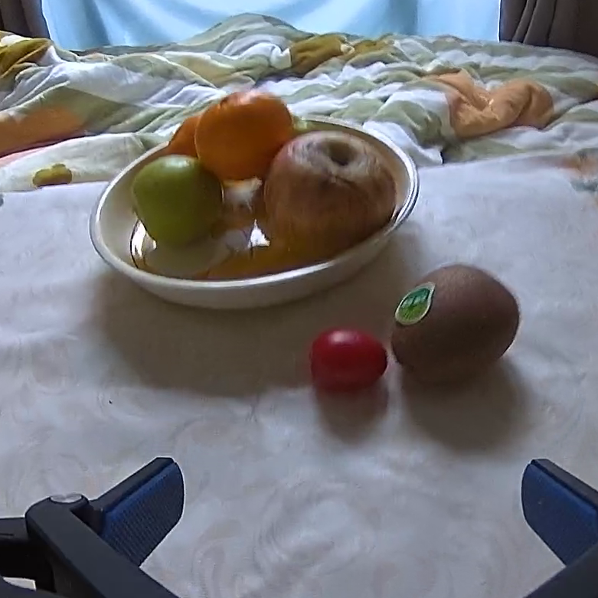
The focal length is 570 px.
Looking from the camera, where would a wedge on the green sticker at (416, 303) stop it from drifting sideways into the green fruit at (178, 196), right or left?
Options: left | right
left

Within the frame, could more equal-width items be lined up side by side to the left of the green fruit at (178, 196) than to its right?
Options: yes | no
no

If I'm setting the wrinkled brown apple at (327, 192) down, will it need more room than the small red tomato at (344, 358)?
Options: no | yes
yes

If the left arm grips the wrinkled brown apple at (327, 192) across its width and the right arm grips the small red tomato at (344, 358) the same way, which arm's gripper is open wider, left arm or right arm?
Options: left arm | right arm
left arm

